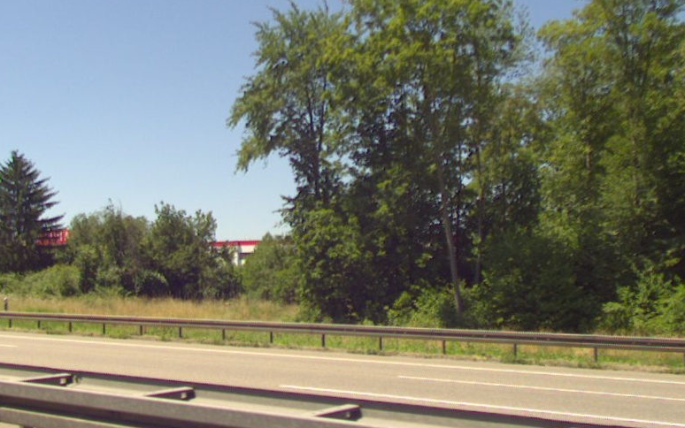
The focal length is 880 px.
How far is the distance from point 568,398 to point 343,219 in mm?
36568

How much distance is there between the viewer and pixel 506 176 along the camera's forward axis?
175 feet

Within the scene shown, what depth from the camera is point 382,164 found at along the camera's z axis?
50182 mm

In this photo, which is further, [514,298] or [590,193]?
[590,193]

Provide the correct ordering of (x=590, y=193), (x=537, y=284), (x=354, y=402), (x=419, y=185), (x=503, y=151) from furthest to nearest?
(x=503, y=151)
(x=419, y=185)
(x=590, y=193)
(x=537, y=284)
(x=354, y=402)

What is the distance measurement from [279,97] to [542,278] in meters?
18.9

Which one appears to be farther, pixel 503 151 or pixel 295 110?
pixel 503 151

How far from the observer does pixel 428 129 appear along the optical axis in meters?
43.3

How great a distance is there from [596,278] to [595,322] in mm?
2175

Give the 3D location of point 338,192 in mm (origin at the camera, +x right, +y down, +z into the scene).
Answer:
(-331, -1148, 50432)

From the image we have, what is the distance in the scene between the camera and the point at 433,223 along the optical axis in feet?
165

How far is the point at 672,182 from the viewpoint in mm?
41910

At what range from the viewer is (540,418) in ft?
35.2

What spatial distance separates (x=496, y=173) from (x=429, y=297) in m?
18.7

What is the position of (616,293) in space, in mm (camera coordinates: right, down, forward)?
(11892, 3464, 41084)

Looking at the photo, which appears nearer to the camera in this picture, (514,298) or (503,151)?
(514,298)

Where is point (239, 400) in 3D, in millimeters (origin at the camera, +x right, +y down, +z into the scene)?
(-1361, 2395, 11515)

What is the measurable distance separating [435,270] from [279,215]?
29.9 ft

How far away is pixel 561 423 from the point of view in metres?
10.3

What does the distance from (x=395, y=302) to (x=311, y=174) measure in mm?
8715

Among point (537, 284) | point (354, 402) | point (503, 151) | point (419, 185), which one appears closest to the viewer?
point (354, 402)

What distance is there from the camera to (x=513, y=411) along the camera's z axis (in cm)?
1118

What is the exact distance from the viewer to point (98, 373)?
50.7 ft
